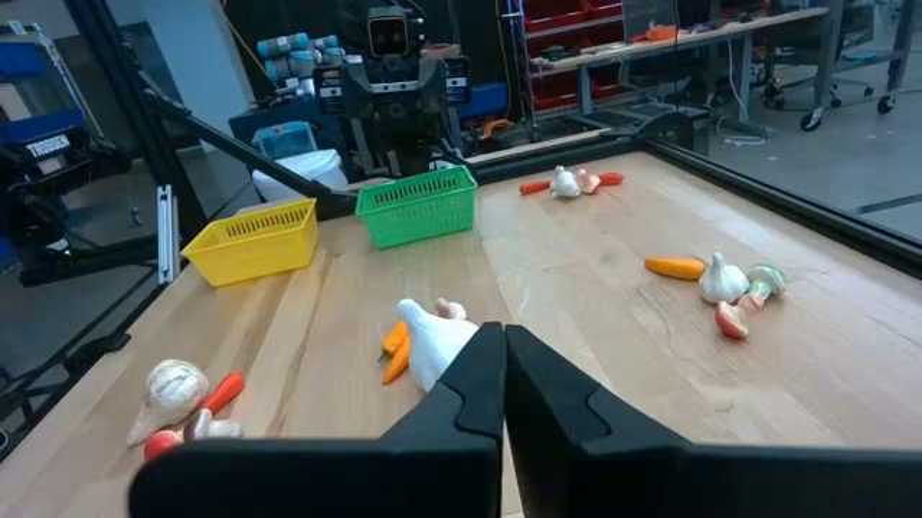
For someone facing the lens head-on, which arm, right or left, would have to reach across their body to touch the toy mushroom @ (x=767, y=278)?
Answer:
right
Relative to the white garlic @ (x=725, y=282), is a leftward gripper move in the camera view a move away from or toward it?
Answer:
away from
Hit the white garlic sideways toward the farthest side edge of the frame. Which way is that, left or right?
Answer:
left
If the image were mirrored left to right before planning, on which side, right or left, would the toy mushroom appear?
Answer:
left
